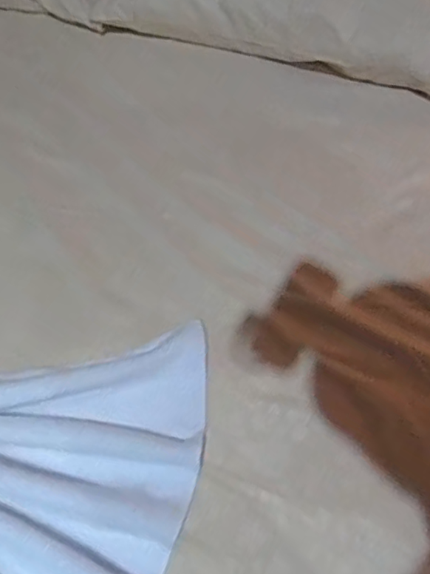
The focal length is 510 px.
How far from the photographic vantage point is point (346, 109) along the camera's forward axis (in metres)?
0.747

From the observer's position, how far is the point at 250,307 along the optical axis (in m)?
0.645

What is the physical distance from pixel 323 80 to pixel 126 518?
2.126ft

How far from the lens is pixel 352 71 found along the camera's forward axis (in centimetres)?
74.5

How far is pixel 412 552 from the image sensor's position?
525 mm

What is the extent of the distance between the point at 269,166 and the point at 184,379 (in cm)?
31.6

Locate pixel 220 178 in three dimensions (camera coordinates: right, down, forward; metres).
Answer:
(0.008, -0.152, 0.711)

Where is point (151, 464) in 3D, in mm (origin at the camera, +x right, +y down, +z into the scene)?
(-65, 185, 569)

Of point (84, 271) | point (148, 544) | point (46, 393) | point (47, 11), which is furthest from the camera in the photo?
point (47, 11)

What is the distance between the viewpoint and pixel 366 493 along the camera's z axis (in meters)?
0.553

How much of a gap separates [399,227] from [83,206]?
437 mm

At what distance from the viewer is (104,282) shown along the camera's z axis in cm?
67.6

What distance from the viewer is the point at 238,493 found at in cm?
55.8

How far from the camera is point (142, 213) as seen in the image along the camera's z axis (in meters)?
0.703

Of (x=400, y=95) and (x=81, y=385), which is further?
(x=400, y=95)

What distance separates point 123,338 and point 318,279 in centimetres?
25.1

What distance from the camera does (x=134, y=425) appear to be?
58.7 cm

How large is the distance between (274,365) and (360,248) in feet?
0.665

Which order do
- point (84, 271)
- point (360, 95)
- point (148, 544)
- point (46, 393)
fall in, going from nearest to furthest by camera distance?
point (148, 544) < point (46, 393) < point (84, 271) < point (360, 95)

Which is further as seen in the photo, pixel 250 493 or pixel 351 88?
pixel 351 88

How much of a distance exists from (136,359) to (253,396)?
143 millimetres

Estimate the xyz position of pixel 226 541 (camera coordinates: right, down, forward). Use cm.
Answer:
(1.3, 25.5, 54.2)
